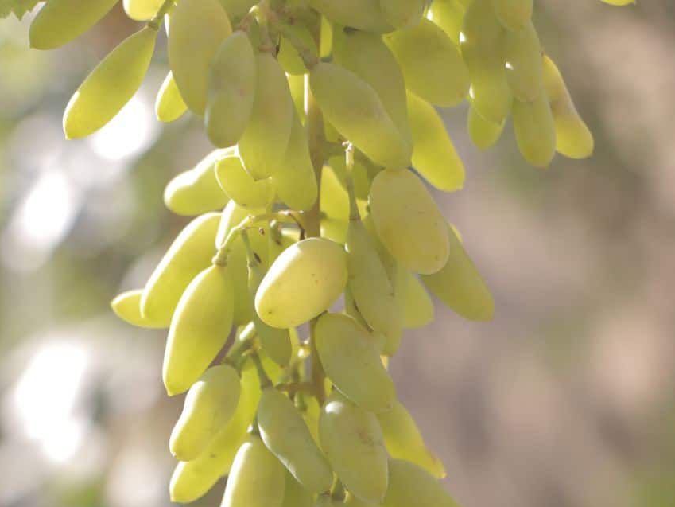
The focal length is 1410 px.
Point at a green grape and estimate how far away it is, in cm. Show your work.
Location: (219, 446)
Edge pixels: (180, 502), (257, 372)
Size in the image = √((257 - 180)² + (502 - 372)²) = 151 px
Physical size ≈ 3.5 cm
Depth = focal length · physical size / size in the image = 1410 · 3.5 / 151 = 32.7 cm
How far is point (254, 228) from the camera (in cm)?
32.0
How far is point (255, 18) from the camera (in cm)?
29.8
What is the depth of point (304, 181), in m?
0.301
